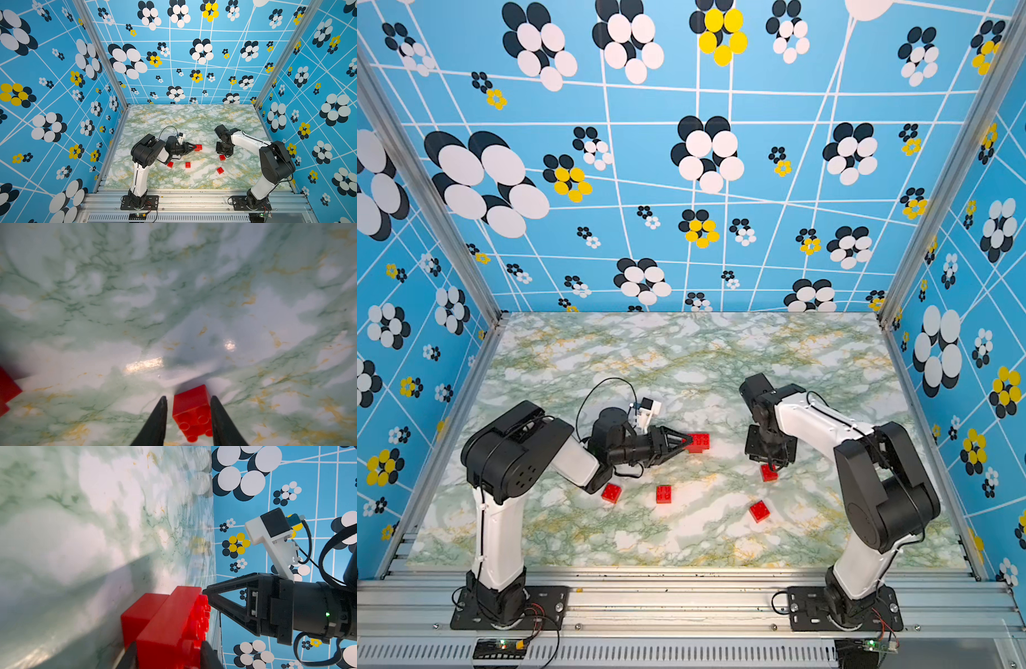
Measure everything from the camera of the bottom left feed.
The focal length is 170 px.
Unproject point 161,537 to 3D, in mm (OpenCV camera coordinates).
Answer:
(-16, -18, 160)

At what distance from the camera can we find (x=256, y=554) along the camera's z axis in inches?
25.88

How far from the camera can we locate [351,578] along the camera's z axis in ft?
0.65

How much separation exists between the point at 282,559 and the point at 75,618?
234 millimetres

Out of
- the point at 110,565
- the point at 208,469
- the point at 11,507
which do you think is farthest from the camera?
the point at 208,469

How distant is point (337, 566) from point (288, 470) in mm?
327

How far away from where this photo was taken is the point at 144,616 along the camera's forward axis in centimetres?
9.9

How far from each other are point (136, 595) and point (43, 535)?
0.07m

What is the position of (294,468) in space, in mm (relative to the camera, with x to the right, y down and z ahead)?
(366, -266, 579)

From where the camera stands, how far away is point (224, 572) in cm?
69.8

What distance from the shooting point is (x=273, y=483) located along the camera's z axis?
601 millimetres

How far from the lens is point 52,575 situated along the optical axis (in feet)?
0.20

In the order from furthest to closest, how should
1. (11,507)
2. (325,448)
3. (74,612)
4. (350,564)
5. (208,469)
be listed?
(325,448) → (208,469) → (350,564) → (74,612) → (11,507)

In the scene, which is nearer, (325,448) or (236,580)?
(236,580)

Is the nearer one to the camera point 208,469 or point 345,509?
point 208,469

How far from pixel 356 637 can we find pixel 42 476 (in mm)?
295

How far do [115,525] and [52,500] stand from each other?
0.04 meters

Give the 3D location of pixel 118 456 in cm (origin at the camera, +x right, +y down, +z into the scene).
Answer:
(-3.5, -5.5, 9.8)

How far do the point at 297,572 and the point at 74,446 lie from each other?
0.73m

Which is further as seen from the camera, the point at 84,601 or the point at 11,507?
the point at 84,601

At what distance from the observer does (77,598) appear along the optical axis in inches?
2.77

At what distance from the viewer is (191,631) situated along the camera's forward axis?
0.09m

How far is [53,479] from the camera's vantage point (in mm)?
60
